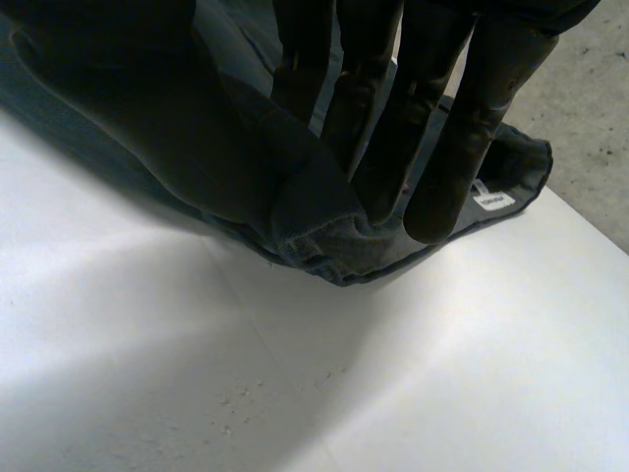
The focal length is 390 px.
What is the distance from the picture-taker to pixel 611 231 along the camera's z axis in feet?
1.64

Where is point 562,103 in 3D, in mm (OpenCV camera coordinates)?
(340, -175, 519)

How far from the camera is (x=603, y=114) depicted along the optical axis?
1.605 ft

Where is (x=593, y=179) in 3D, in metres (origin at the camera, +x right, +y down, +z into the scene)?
(0.373, -0.070, 0.507)

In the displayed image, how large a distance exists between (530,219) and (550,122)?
7.91 inches

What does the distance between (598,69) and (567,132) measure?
8.0 cm

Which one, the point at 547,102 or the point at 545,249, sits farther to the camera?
the point at 547,102

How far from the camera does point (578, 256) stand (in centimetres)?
40.7

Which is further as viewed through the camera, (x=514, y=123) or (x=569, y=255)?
(x=514, y=123)

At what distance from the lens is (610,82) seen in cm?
48.0

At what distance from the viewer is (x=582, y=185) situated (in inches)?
20.28

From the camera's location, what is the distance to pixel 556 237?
414 millimetres

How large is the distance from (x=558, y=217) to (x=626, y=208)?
10.7 centimetres

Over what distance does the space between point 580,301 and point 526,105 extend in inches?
12.74

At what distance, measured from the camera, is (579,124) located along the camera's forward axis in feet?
1.67

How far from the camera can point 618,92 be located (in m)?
0.48
